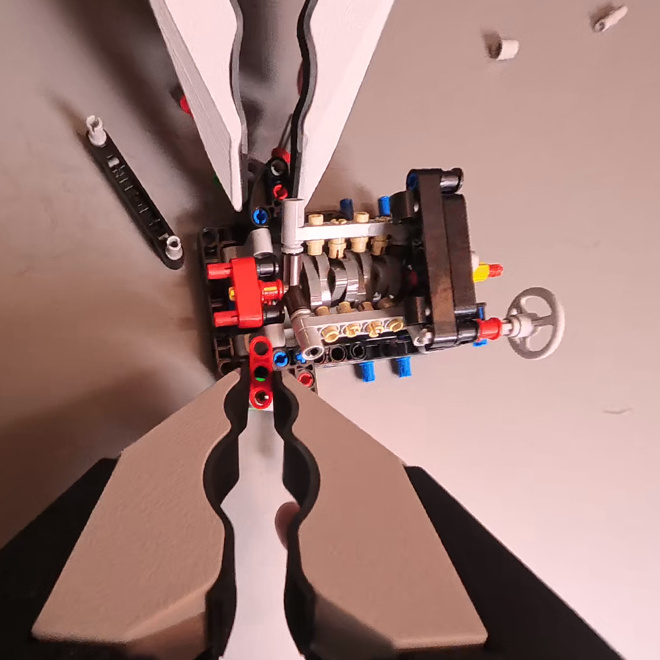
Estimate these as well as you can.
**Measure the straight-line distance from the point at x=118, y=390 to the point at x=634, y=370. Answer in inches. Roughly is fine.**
9 in

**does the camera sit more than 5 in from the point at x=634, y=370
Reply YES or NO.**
YES

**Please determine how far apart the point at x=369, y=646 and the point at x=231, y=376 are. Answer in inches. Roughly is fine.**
3 in

